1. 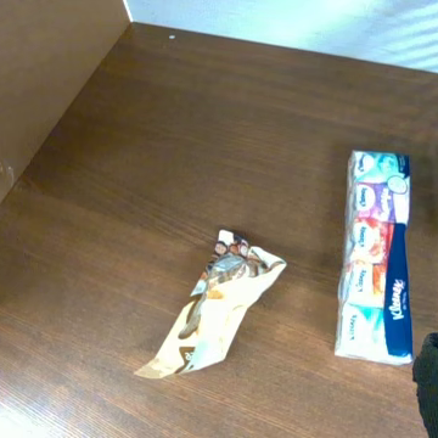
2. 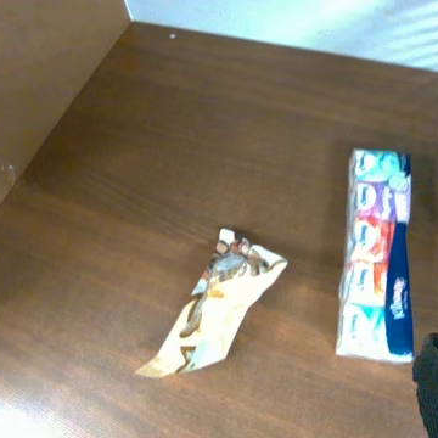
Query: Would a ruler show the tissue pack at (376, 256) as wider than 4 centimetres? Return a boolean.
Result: True
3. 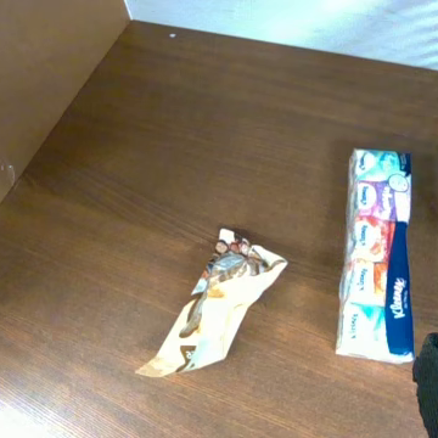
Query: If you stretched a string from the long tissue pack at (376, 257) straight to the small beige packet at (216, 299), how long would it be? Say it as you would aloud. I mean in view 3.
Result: Nineteen centimetres.
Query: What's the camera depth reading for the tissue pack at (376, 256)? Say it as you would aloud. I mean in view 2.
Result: Forty-six centimetres.
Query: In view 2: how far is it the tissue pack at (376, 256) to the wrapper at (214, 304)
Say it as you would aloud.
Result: Twenty centimetres.
